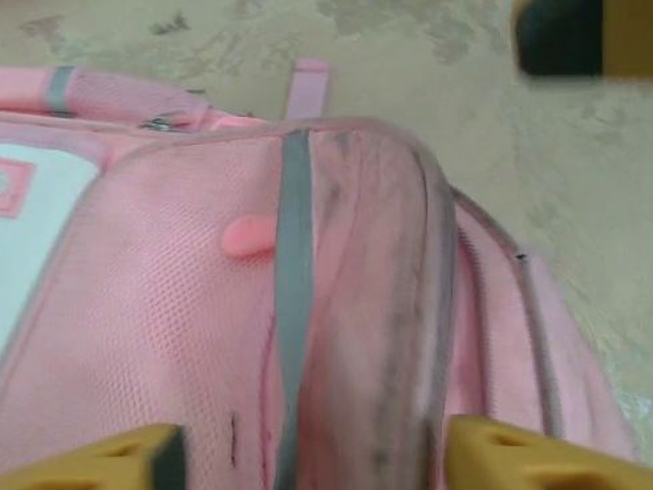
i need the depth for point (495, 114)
40.4 centimetres from the camera.
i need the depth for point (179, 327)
19.0 centimetres from the camera.
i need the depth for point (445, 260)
14.4 centimetres from the camera.
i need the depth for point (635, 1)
10.7 centimetres from the camera.
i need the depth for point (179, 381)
18.1 centimetres from the camera.
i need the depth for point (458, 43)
44.4 centimetres from the camera.
